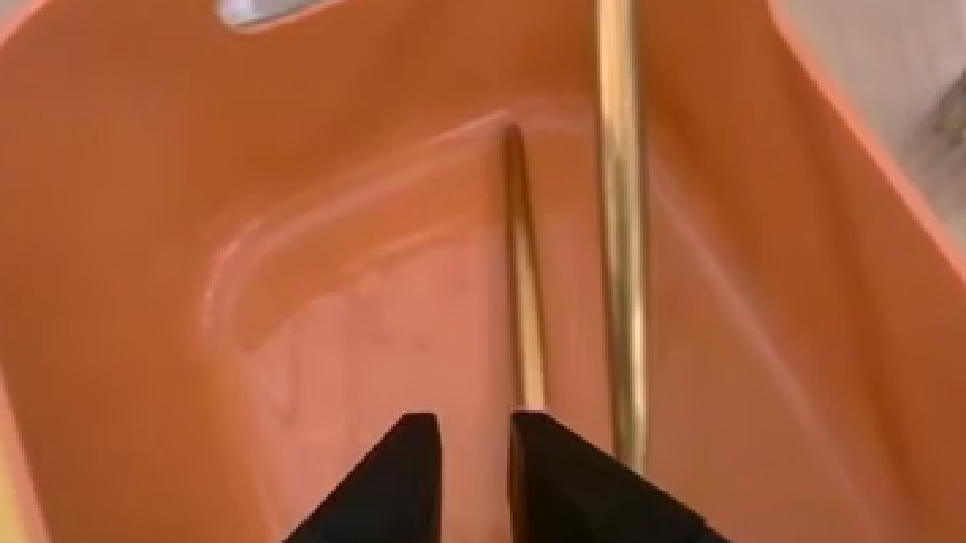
[request] Considering only down and up in the image, which one brings the gripper closer to the thin gold utensil handle at 617,85?
[reply] up
[request] Image-frame direction for moving the thin gold utensil handle at 617,85 into line with the gripper: left or right?
[reply] left
